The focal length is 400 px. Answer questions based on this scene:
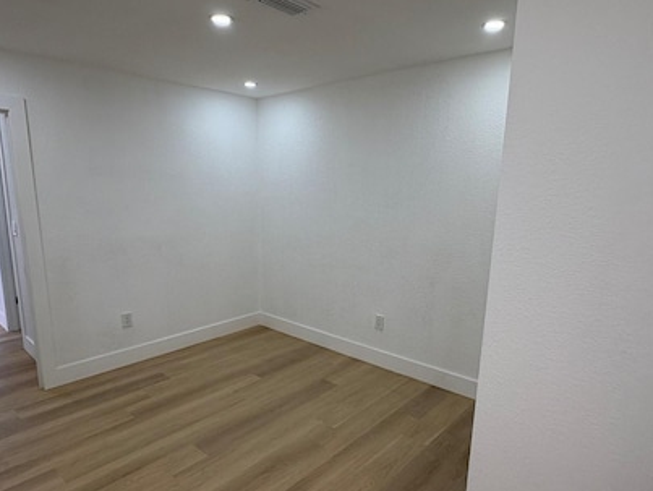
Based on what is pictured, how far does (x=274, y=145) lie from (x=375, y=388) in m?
2.56

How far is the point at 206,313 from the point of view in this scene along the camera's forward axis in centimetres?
404

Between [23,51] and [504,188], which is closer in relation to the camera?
[504,188]

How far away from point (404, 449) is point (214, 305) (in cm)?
246

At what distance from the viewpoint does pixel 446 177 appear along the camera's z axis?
3.04 m

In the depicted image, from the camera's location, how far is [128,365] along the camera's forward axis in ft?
11.2

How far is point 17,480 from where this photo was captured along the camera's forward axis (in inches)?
78.6

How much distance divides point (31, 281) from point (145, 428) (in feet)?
4.60

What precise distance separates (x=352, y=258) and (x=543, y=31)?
254cm

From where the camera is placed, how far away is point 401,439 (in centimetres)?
247

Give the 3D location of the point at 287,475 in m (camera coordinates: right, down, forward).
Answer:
(-0.22, 1.26, 2.11)

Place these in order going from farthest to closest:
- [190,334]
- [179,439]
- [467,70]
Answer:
[190,334] > [467,70] > [179,439]

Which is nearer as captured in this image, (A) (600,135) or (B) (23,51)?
(A) (600,135)

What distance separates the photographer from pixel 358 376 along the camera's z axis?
3.31 m

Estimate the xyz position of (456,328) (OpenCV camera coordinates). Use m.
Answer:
(0.97, 0.64, 3.07)

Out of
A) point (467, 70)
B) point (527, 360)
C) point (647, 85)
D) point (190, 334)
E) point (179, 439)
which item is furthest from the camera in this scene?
point (190, 334)

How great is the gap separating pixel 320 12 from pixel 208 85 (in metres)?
1.82

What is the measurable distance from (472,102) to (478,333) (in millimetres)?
1620

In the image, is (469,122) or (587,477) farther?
(469,122)

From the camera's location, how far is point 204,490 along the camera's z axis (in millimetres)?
1981

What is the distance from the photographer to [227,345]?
393 centimetres

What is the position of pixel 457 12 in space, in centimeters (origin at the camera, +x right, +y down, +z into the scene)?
(66, -117, 216)

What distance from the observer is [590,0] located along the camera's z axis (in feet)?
3.96
